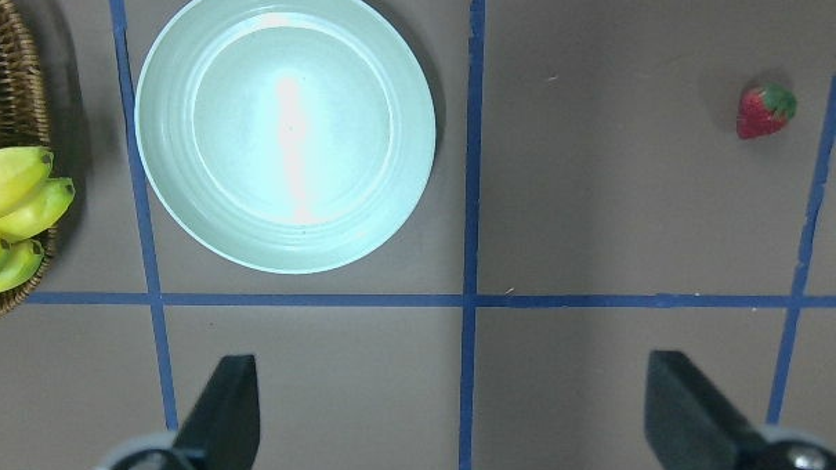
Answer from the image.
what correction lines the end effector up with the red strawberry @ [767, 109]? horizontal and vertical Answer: To line the gripper up with the red strawberry @ [767, 109], it should move 21.0 cm to the right and 4.8 cm up.
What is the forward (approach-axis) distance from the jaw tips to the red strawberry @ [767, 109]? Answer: Along the gripper's pointing direction, the red strawberry @ [767, 109] lies ahead of the fingertips by 26.6 cm.
